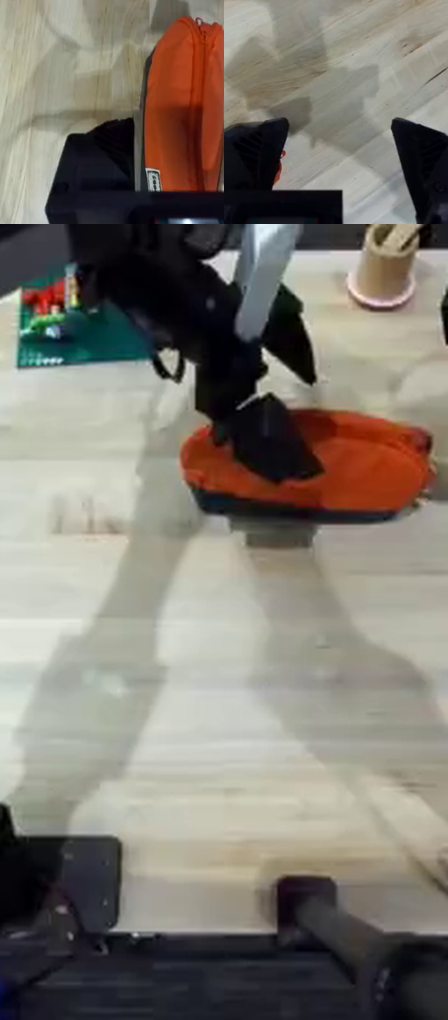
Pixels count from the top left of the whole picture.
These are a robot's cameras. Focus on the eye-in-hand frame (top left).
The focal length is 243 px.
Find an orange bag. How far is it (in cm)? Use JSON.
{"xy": [184, 104], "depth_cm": 20.8}
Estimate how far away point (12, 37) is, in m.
0.304
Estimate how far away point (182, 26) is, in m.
0.233
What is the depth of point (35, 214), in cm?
27.0
